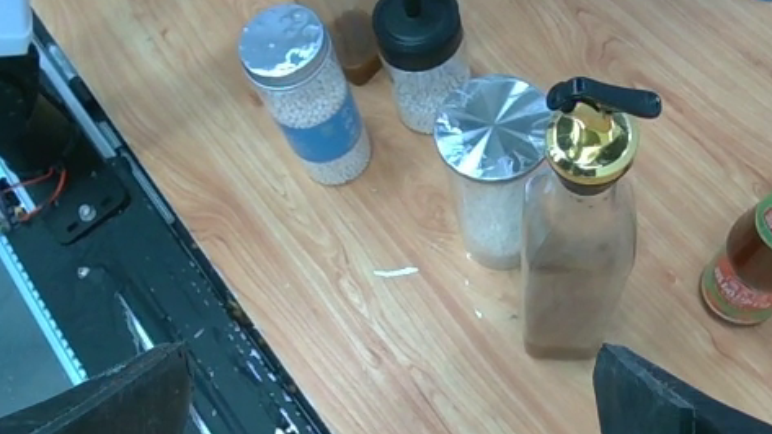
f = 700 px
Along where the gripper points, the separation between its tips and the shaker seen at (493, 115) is 239 mm.
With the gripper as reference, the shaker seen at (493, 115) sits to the right.
